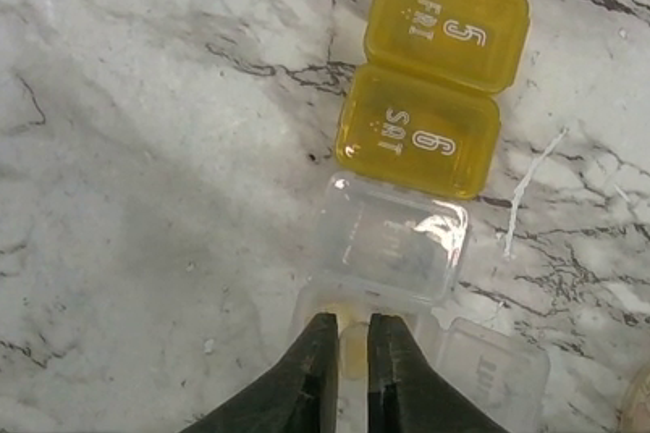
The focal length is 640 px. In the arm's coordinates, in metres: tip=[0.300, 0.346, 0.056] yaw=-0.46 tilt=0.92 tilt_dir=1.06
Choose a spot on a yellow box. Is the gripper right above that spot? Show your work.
Yellow box: at (440, 23)
Spot straight below the gripper: (350, 316)
Gap right in the picture ~ 0.023 m
Gap up in the picture ~ 0.076 m
Picture right, in the arm's axes = (cos(yaw), sin(yaw)) = (cos(-0.46), sin(-0.46)) = (0.896, -0.444)
Picture up, in the arm's axes = (-sin(yaw), cos(yaw)) = (0.444, 0.896)
Move = gap right * picture right + gap up * picture up = 0.023 * (0.896, -0.444) + 0.076 * (0.444, 0.896) = (0.054, 0.058) m
Goal = tip + move = (0.300, 0.346) + (0.054, 0.058) = (0.354, 0.404) m
Distance to move = sqrt(0.054**2 + 0.058**2) = 0.079 m
Lined up (within 0.02 m)? 0.079 >= 0.02, so no
